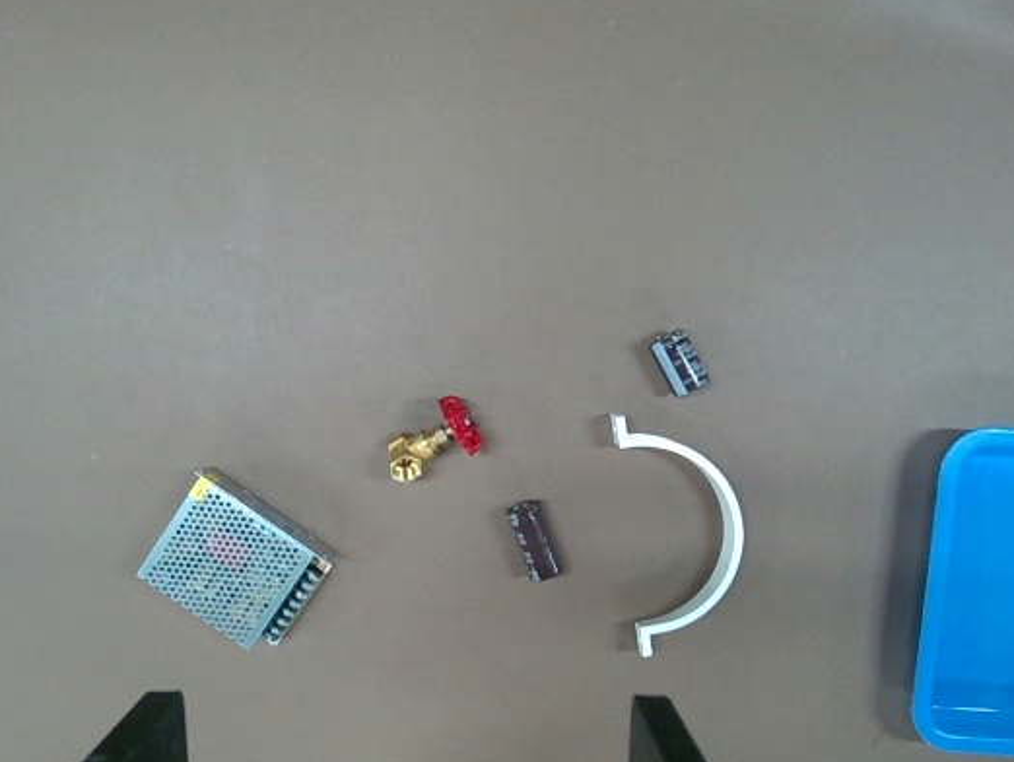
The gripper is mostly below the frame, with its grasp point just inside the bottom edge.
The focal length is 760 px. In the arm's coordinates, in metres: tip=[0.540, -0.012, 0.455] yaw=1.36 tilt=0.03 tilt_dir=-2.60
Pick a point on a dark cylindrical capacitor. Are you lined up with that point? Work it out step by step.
Dark cylindrical capacitor: pixel (529, 521)
Where the gripper would land: (455, 490)
Offset right in the picture ≈ 0.058 m
Offset up in the picture ≈ -0.024 m
Picture right, in the arm's axes = (cos(yaw), sin(yaw)) = (cos(1.36), sin(1.36)) = (0.209, 0.978)
Picture up, in the arm's axes = (-sin(yaw), cos(yaw)) = (-0.978, 0.209)
Move = offset right × picture right + offset up × picture up = 0.058 × (0.209, 0.978) + (-0.024) × (-0.978, 0.209) = (0.036, 0.052) m
Goal = tip + move = (0.540, -0.012) + (0.036, 0.052) = (0.576, 0.040) m
Distance to move = √(0.036² + 0.052²) = 0.063 m
Lined up (within 0.02 m)? 0.063 ≥ 0.02, so no
